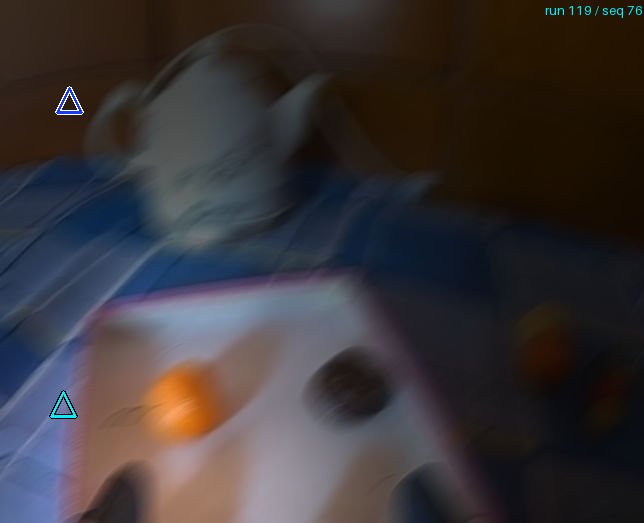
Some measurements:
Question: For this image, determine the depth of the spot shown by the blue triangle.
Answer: 62.7 centimetres

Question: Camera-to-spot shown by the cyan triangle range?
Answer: 25.9 centimetres

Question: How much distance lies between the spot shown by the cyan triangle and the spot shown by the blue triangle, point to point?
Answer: 55.7 centimetres

